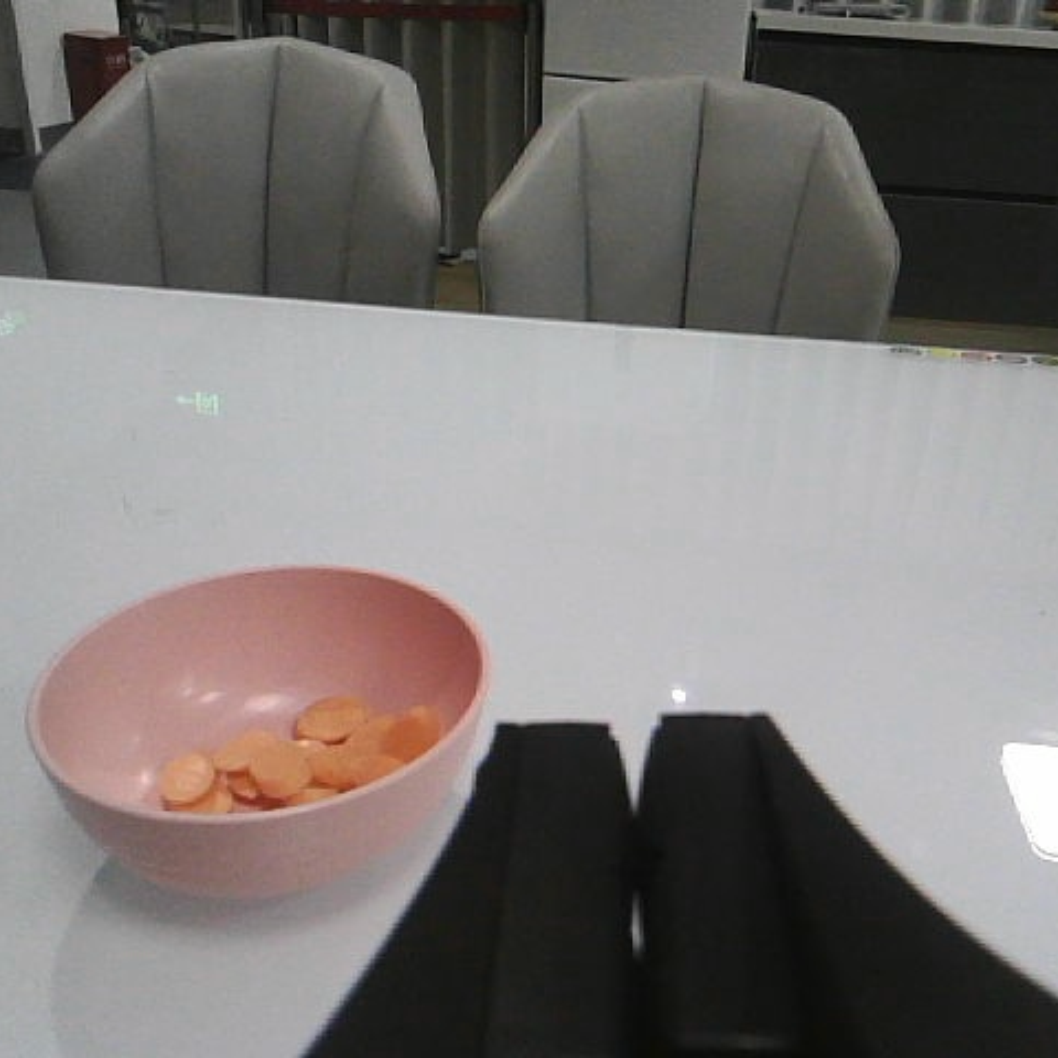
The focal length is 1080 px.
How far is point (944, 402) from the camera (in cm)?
77.4
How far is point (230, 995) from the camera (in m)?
0.300
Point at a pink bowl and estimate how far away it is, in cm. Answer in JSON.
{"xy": [214, 660], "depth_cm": 37.8}
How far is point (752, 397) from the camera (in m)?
0.762
